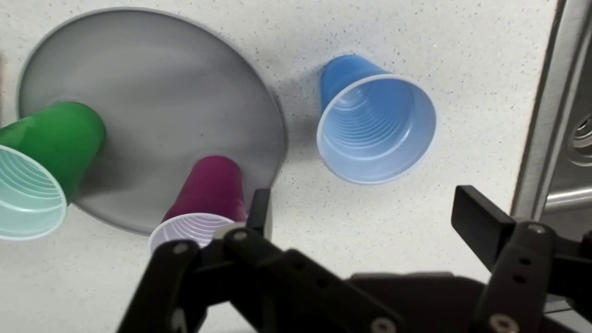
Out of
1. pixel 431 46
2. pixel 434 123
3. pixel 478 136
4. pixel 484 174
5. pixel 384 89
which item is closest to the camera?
pixel 434 123

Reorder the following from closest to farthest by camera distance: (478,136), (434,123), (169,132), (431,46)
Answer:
1. (434,123)
2. (431,46)
3. (169,132)
4. (478,136)

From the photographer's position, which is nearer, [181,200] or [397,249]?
[181,200]

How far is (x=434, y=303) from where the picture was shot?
84 millimetres

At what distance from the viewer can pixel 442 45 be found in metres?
0.339

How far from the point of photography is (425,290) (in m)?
0.088

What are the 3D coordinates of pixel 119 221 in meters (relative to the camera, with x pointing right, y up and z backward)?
(-0.219, -0.072, -0.411)

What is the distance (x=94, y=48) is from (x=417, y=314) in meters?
0.351

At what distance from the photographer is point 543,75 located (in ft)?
1.190

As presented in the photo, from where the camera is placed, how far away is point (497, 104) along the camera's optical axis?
377 millimetres

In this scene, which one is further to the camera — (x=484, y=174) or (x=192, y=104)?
(x=484, y=174)

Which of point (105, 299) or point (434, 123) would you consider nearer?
point (434, 123)

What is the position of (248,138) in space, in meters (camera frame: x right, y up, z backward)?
(-0.056, 0.027, -0.373)

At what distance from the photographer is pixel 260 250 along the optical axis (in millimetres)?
103

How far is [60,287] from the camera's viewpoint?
0.480m

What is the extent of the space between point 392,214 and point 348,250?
84mm

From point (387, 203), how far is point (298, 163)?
5.25 inches

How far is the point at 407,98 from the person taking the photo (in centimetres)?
27.1

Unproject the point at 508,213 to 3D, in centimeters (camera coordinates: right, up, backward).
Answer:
(28.7, -7.0, -46.3)

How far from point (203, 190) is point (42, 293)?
36.1 cm

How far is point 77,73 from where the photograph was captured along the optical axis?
32.7 cm

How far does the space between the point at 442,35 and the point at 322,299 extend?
330 millimetres

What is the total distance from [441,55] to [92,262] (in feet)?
1.655
